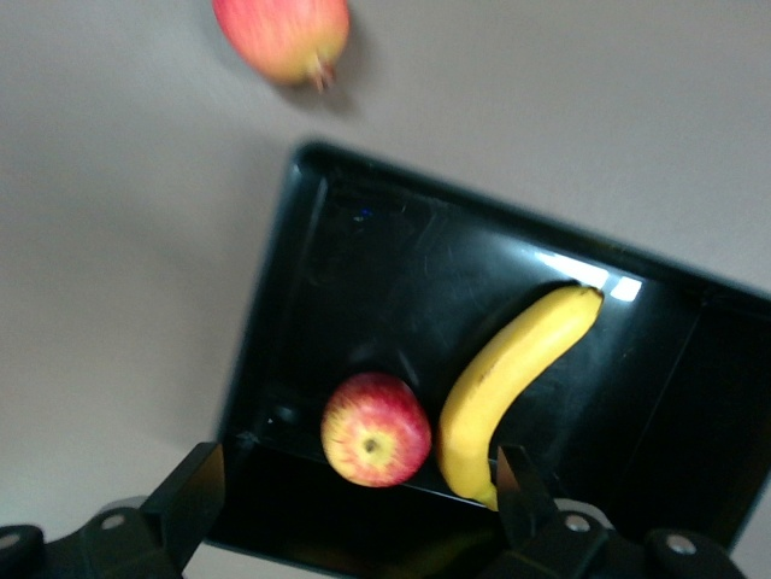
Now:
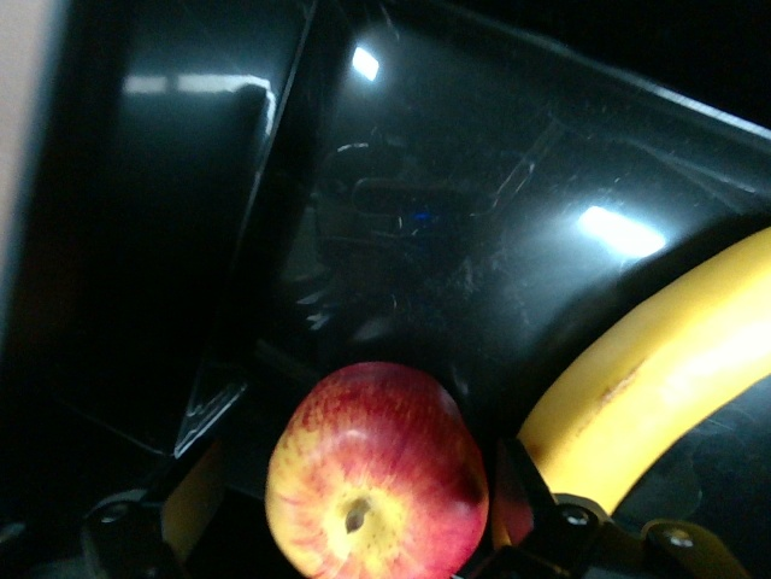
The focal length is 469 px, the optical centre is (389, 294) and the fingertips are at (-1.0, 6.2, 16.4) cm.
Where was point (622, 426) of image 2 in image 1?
[489, 393]
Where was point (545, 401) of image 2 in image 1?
[455, 385]
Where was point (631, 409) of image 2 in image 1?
[493, 384]
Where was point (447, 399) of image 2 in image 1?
[407, 388]
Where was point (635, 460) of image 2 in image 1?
[497, 408]
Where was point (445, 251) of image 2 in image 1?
[400, 311]
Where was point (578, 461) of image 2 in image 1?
[471, 412]
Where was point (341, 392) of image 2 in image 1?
[356, 389]
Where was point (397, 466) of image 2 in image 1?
[388, 420]
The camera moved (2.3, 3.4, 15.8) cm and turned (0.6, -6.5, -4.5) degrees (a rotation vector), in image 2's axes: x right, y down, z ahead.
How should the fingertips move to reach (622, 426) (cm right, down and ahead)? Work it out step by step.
In image 1: (489, 393)
Lens distortion: small
With the camera's turn undone = (489, 393) rotated by (-0.6, 6.5, 4.5) degrees = (538, 411)
Parallax in x = 538 - 622 = -84 px
Pixels from centre = 538 - 389 = 149 px
Depth = (focal length · move right - pixels from centre · move ahead) / parallax = (469 · 2.3 - 149 · 15.8) / (-84) = (1078.7 - 2354.2) / (-84) = -1275.5 / (-84) = 15.2 cm
Right of the camera = (x - centre x) · depth / focal length = (622 - 389) · 15.2 / 469 = 7.6 cm
Down from the camera = (y - centre y) · depth / focal length = (426 - 294) · 15.2 / 469 = 4.3 cm
From the fingertips = (right, down, depth) - fingertips = (7.6, 4.3, 15.2) - (-1.0, 6.2, 16.4) = (8.6, -1.9, -1.2) cm
Would the fingertips close on that exact spot? no
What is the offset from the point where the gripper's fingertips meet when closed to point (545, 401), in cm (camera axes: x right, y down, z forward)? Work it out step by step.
In image 1: (455, 385)
Lens distortion: small
With the camera's turn undone = (455, 385) rotated by (-0.6, 6.5, 4.5) degrees = (503, 399)
Parallax in x = 503 - 545 = -42 px
Pixels from centre = 503 - 389 = 114 px
Depth = (focal length · move right - pixels from centre · move ahead) / parallax = (469 · 2.3 - 114 · 15.8) / (-42) = (1078.7 - 1801.2) / (-42) = -722.5 / (-42) = 17.2 cm
Right of the camera = (x - centre x) · depth / focal length = (545 - 389) · 17.2 / 469 = 5.7 cm
Down from the camera = (y - centre y) · depth / focal length = (401 - 294) · 17.2 / 469 = 3.9 cm
From the fingertips = (right, down, depth) - fingertips = (5.7, 3.9, 17.2) - (-1.0, 6.2, 16.4) = (6.7, -2.3, 0.8) cm
Would the fingertips close on that exact spot? no
